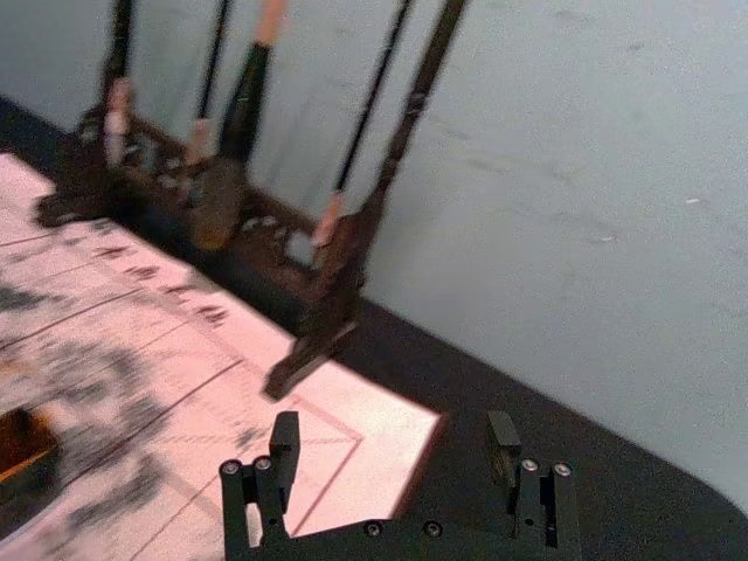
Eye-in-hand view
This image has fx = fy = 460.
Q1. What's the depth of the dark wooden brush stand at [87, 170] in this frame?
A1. about 38.3 centimeters

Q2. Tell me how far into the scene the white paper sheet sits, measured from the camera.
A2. about 28.5 centimeters

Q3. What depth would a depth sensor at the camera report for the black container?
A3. about 19.9 centimeters

